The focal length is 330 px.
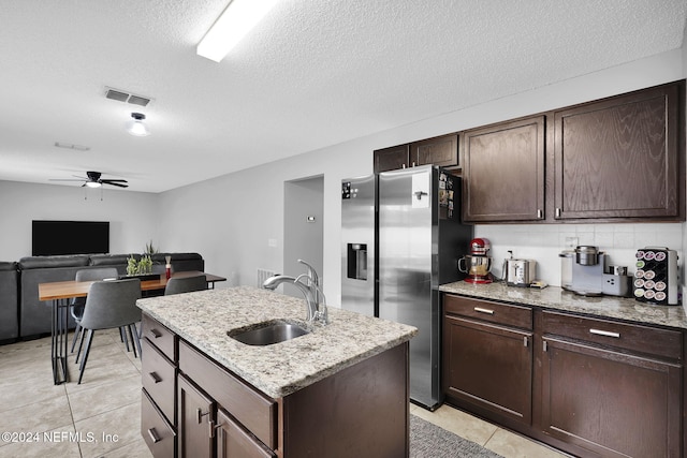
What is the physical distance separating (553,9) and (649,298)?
169cm

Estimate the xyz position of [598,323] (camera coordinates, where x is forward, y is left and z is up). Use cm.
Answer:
(178, -140, -52)

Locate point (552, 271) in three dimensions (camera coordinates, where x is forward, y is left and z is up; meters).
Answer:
(2.47, -1.59, -0.33)

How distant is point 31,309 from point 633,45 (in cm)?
606

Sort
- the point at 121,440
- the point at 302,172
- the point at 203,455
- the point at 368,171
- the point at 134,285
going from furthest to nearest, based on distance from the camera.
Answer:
the point at 302,172
the point at 368,171
the point at 134,285
the point at 121,440
the point at 203,455

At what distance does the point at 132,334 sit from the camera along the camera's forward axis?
343 cm

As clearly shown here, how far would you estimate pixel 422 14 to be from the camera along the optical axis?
164cm

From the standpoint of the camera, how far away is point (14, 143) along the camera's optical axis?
12.9 feet

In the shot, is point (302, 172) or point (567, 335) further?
point (302, 172)

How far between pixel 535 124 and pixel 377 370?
208cm

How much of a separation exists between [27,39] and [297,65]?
4.88ft

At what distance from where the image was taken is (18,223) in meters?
6.93

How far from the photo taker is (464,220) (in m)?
2.68

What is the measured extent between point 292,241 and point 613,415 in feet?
12.9

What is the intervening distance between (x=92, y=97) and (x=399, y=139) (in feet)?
8.80

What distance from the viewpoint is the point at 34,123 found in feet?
10.6

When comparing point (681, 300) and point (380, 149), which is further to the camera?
point (380, 149)

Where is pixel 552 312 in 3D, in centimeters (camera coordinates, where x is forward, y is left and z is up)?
(195, -125, -50)

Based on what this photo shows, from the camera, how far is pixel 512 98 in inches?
101

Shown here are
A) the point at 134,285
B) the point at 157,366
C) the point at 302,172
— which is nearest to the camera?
the point at 157,366

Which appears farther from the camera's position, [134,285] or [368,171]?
[368,171]

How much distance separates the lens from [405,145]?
3.14 meters

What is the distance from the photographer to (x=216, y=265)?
640 cm
